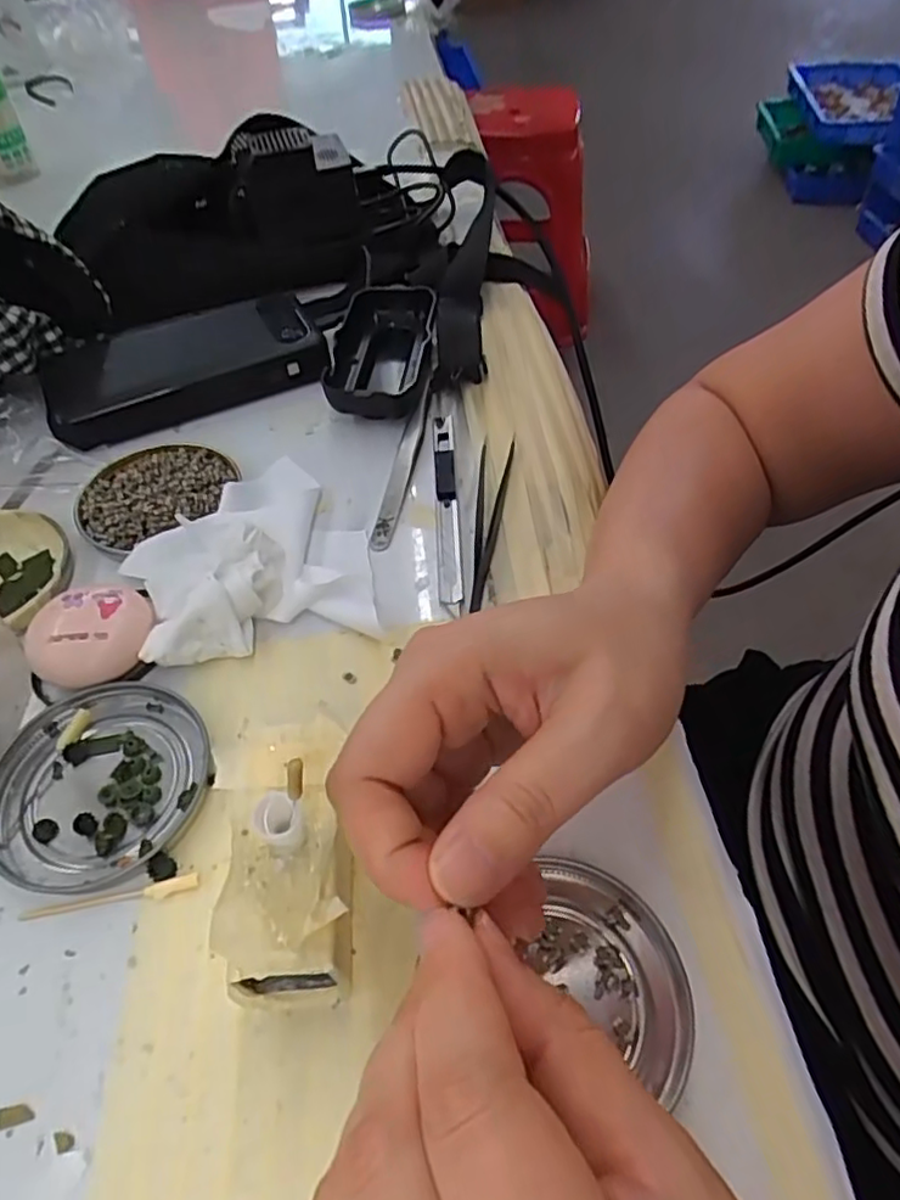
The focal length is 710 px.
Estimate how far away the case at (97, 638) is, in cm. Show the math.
Edge pixels: (23, 636), (148, 636)
Actual size ≈ 5.2 cm
Size in pixels = 148 - 23 = 125 px
Distance from the camera = focal length · actual size / size in pixels = 710 · 5.2 / 125 = 29.5 cm
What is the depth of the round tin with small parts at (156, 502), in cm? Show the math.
Edge pixels: (79, 530), (227, 456)
Actual size ≈ 8.3 cm
Size in pixels = √((227 - 79)² + (530 - 456)²) = 165 px
Distance from the camera = focal length · actual size / size in pixels = 710 · 8.3 / 165 = 35.7 cm
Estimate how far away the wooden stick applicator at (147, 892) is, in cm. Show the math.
Edge pixels: (21, 920), (199, 878)
Actual size ≈ 6.1 cm
Size in pixels = √((199 - 21)² + (920 - 878)²) = 183 px
Distance from the camera = focal length · actual size / size in pixels = 710 · 6.1 / 183 = 23.7 cm
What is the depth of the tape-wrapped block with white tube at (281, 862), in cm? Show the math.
Edge pixels: (290, 724), (284, 1006)
Actual size ≈ 8.9 cm
Size in pixels = √((290 - 284)² + (1006 - 724)²) = 282 px
Distance from the camera = focal length · actual size / size in pixels = 710 · 8.9 / 282 = 22.4 cm
